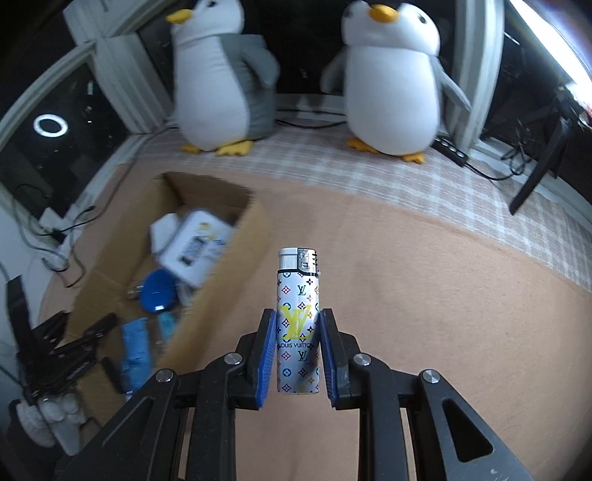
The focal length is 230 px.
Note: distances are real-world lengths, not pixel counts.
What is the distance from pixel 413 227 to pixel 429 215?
0.027 meters

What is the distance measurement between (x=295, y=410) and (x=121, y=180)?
55.4 centimetres

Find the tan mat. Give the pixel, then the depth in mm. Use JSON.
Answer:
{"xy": [444, 296], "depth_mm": 174}

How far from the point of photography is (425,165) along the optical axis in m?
0.250

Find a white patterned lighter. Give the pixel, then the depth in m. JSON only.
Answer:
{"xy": [298, 322], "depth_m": 0.108}

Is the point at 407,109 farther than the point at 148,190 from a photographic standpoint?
No

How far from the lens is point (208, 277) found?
150 mm

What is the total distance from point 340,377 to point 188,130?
1.270 ft

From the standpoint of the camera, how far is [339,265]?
8.18 inches

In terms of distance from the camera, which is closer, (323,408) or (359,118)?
(323,408)

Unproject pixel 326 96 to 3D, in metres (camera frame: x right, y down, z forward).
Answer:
(0.051, -0.278, 0.324)

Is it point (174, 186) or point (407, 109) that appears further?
point (174, 186)

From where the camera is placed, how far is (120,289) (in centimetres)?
23.3

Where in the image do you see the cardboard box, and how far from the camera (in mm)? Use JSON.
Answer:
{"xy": [237, 266], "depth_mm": 182}

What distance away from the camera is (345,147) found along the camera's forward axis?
0.286m

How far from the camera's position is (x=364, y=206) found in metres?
0.232

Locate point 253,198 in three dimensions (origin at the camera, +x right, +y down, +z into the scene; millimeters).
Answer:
(-35, -46, 175)

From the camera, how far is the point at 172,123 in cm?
46.3

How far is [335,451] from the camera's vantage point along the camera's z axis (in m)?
0.133

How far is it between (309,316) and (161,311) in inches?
6.88
